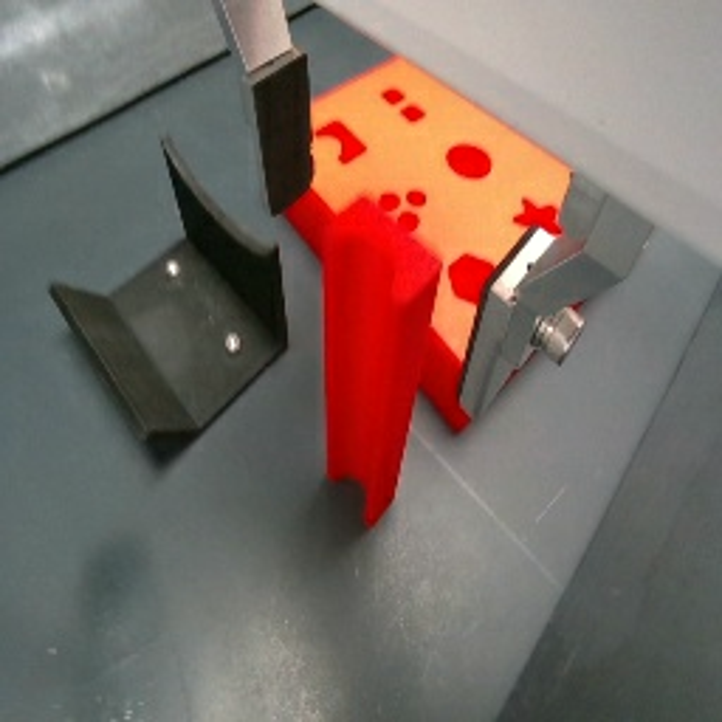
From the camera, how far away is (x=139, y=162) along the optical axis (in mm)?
408

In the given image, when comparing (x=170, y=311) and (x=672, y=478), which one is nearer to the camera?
(x=672, y=478)

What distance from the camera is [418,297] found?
147mm

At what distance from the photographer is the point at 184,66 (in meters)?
0.468

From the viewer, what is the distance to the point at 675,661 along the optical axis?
0.188m

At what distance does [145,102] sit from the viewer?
1.481ft

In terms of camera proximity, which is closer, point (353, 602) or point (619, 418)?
point (353, 602)

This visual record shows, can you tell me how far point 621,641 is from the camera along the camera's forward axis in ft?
0.676

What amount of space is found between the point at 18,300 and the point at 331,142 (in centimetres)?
25.6

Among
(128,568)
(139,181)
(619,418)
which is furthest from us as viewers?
(139,181)

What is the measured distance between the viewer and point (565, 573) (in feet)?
0.834

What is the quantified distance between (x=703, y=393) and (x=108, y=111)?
534 mm

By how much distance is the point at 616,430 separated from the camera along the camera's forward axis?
29.7 centimetres

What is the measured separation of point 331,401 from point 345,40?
0.426m

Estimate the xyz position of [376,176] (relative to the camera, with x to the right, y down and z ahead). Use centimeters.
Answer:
(1.8, -10.4, 32.9)

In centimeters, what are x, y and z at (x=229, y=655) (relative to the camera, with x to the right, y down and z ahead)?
(-6.5, 11.7, 23.0)

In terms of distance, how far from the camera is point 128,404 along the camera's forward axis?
25.2 centimetres

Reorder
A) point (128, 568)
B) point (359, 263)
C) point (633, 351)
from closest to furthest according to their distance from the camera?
point (359, 263) → point (128, 568) → point (633, 351)

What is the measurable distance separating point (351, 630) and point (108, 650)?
12.8cm

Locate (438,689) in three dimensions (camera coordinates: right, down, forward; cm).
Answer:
(4.5, 12.8, 22.6)

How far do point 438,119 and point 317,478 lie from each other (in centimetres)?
24.3

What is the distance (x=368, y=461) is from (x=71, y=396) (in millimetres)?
206

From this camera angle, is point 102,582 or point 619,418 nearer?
point 102,582
